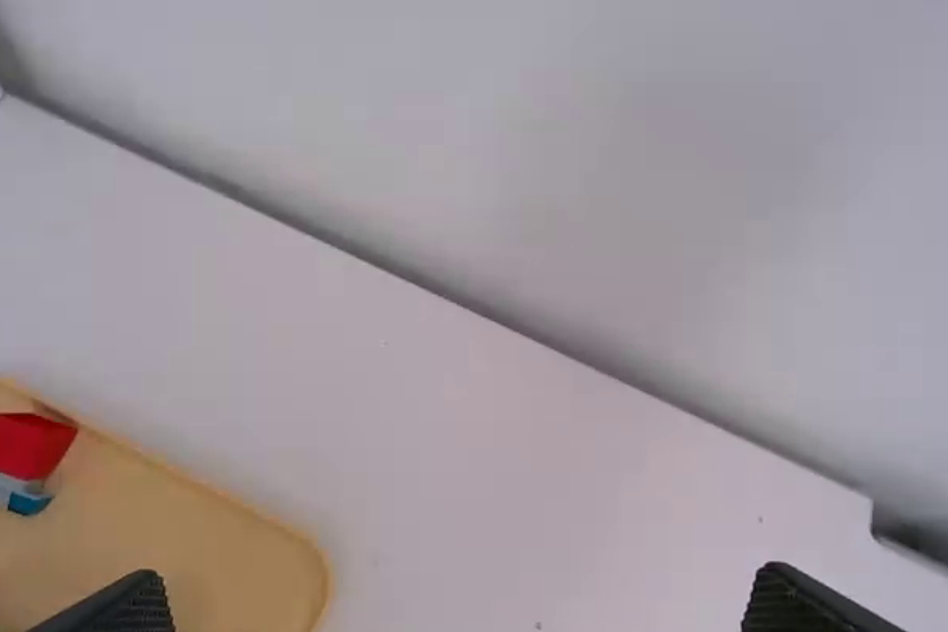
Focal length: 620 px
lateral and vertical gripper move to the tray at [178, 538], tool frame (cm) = left by 16, then down by 17
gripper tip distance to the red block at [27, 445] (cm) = 35
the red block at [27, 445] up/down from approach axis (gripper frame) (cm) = down by 11
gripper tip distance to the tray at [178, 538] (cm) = 32
